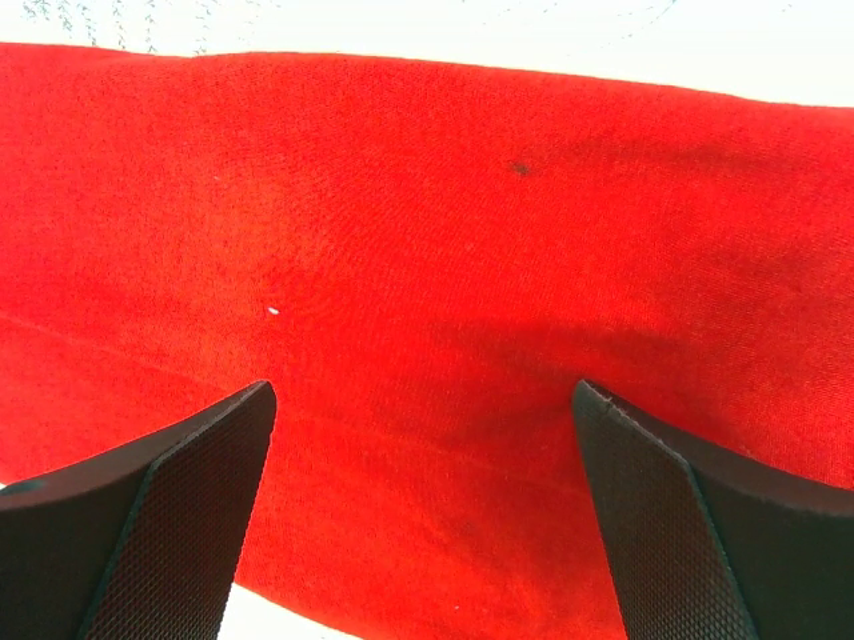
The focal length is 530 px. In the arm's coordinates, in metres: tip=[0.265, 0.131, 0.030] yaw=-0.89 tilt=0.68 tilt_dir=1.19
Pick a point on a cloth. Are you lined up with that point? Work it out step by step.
Cloth: pixel (422, 246)
Going straight down, the gripper lands at: (437, 378)
Error right in the image ≈ -0.006 m
Error up in the image ≈ 0.040 m
Image right, in the arm's axes = (cos(yaw), sin(yaw)) = (cos(-0.89), sin(-0.89)) = (0.629, -0.777)
Image up, in the arm's axes = (-sin(yaw), cos(yaw)) = (0.777, 0.629)
Move = error right × image right + error up × image up = -0.006 × (0.629, -0.777) + 0.040 × (0.777, 0.629) = (0.027, 0.030) m
Target = tip + move = (0.265, 0.131) + (0.027, 0.030) = (0.292, 0.161) m
Length of the move = √(0.027² + 0.030²) = 0.040 m
Lined up (within 0.02 m)? 0.040 ≥ 0.02, so no
